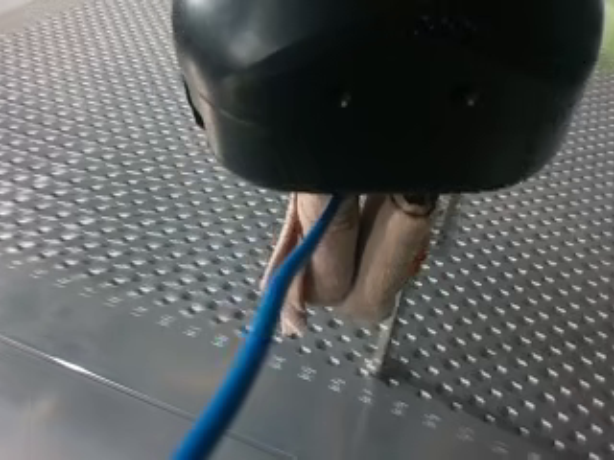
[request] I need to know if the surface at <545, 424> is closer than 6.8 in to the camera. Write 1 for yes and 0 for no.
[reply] 0
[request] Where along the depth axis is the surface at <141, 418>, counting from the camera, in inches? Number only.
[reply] 12.7
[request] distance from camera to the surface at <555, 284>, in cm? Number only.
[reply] 42.9
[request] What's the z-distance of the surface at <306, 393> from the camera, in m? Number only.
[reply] 0.343
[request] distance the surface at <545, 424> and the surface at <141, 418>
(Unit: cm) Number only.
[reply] 23.4
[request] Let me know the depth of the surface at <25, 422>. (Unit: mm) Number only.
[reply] 318
